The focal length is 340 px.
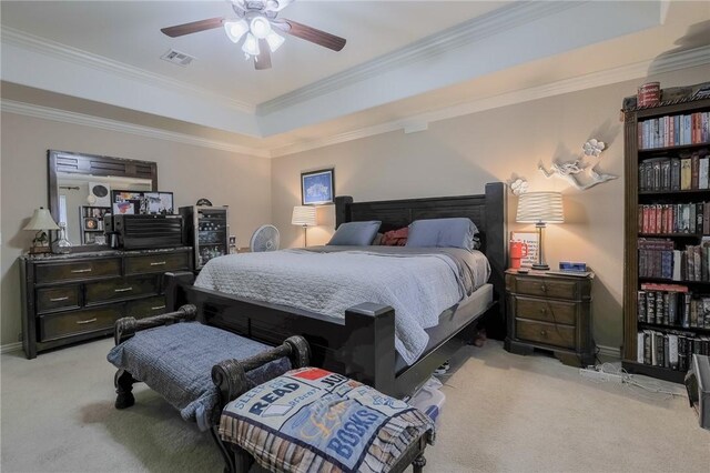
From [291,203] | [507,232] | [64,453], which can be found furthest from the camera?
[291,203]

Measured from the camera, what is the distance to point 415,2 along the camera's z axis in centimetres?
249

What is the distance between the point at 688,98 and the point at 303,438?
118 inches

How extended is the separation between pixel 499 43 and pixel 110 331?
444 cm

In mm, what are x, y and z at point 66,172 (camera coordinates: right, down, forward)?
(-2959, -653, 3469)

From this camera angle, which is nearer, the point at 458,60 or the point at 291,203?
the point at 458,60

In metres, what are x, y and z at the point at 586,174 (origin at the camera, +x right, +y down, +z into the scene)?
(1.97, -0.52, 2.88)

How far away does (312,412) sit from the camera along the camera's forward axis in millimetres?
1161

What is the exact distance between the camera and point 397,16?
263cm

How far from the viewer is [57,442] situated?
1752 millimetres

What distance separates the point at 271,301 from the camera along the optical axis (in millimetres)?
2045

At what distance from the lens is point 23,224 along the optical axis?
3.23 metres

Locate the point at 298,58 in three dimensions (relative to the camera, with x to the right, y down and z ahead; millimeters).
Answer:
(-533, -1695, 3225)

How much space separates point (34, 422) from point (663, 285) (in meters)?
4.04

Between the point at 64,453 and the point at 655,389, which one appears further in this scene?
the point at 655,389

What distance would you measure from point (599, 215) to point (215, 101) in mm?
4240

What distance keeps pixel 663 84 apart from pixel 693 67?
0.18m

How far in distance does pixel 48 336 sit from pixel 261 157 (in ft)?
11.3

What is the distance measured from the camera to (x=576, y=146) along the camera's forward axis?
9.57 ft

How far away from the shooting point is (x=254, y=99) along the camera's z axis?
14.0 feet

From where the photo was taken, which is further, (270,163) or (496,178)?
(270,163)

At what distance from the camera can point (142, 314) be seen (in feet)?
11.6

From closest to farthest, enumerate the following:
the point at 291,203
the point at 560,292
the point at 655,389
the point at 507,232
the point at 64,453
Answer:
the point at 64,453 < the point at 655,389 < the point at 560,292 < the point at 507,232 < the point at 291,203
